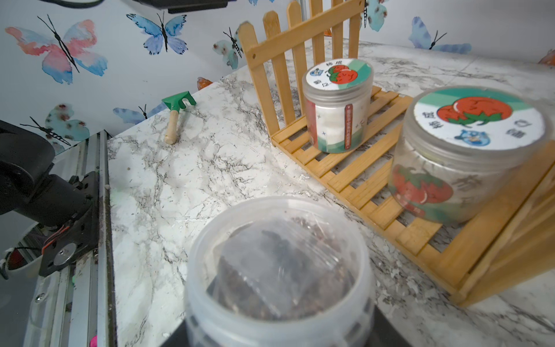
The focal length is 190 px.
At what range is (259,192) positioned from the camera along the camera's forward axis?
0.286 m

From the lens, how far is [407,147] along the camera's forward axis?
6.59 inches

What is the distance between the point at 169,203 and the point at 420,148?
1.107 feet

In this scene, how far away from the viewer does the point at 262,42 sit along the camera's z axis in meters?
0.245

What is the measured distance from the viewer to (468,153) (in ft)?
0.425

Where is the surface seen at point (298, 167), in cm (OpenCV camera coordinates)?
(3.0, -0.7, 30.2)

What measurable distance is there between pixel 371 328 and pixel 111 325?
28.6cm

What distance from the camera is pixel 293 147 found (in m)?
0.300

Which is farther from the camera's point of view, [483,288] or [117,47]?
[117,47]

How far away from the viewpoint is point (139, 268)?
25.2 cm

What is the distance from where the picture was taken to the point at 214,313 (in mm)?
72

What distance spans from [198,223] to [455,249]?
0.290 meters

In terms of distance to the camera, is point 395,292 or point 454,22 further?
point 454,22

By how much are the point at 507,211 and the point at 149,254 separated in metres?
0.403

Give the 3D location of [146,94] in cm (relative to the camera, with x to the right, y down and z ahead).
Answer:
(-39.3, -21.4, 57.4)

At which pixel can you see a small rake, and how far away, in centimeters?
[175, 110], 46.1 centimeters

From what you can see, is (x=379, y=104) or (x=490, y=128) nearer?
(x=490, y=128)

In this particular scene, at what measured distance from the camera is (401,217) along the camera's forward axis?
211 mm
